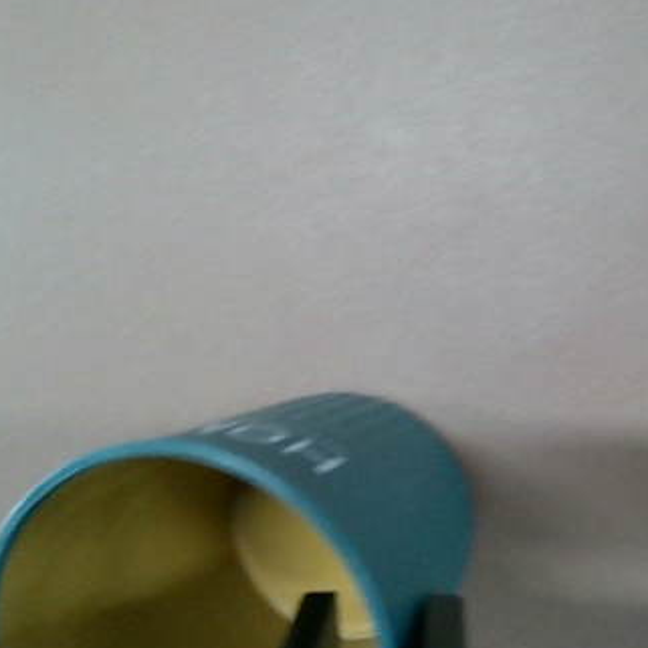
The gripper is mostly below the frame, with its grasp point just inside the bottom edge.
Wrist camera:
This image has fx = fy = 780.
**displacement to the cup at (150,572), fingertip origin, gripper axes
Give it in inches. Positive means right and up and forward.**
-2.4, +0.1, +1.4

